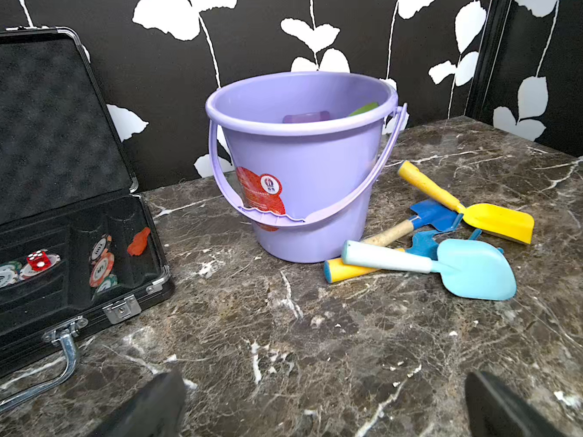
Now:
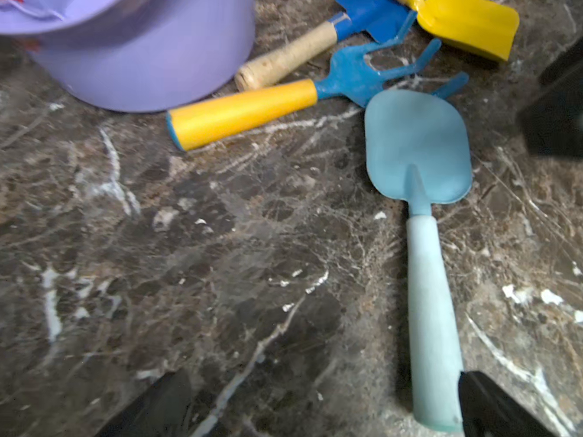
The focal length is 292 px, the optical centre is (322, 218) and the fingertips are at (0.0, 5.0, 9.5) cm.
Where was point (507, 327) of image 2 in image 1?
[563, 421]
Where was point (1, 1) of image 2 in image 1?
[281, 214]
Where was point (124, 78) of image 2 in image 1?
[304, 246]
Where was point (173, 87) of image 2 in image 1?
[325, 252]
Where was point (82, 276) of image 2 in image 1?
[272, 349]
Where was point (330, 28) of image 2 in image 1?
[409, 222]
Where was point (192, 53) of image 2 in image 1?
[340, 234]
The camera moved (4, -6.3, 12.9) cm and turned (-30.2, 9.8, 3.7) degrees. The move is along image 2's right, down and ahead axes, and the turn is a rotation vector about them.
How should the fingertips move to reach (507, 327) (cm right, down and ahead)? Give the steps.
Same point in image 1: (563, 421)
Lens distortion: small
Corrected for the turn = (563, 421) rotated by (30.2, -9.8, -3.7) degrees = (464, 222)
Disparity in y = 222 - 327 = -105 px
Pixels from centre = 222 - 218 = 4 px
Depth = (focal length × move down - pixels from centre × move ahead) / disparity = (292 × (-6.3) - 4 × 12.9) / (-105) = (-1839.6 - 51.6) / (-105) = -1891.2 / (-105) = 18.0 cm
Right of the camera ≈ 11.4 cm
Down from the camera ≈ 6.3 cm
Offset = (right, down, depth) - fingertips = (11.4, 6.3, 18.0) - (0.0, 5.0, 9.5) = (11.4, 1.3, 8.5) cm
Would closing now pinch that exact spot? no
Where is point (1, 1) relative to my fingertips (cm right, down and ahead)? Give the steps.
Same point in image 1: (281, 214)
Lens distortion: small
Corrected for the turn = (281, 214) rotated by (30.2, -9.8, -3.7) degrees = (209, 44)
Disparity in x = 209 - 1 = 208 px
Pixels from centre = 209 - 322 = -113 px
Depth = (focal length × move right - pixels from centre × move ahead) / disparity = (292 × 4 - (-113) × 12.9) / 208 = (1168 - (-1457.7)) / 208 = 2625.7 / 208 = 12.6 cm
Right of the camera ≈ -14.0 cm
Down from the camera ≈ -8.8 cm
Offset = (right, down, depth) - fingertips = (-14.0, -8.8, 12.6) - (0.0, 5.0, 9.5) = (-14.0, -13.8, 3.1) cm
Would closing now pinch that exact spot? no
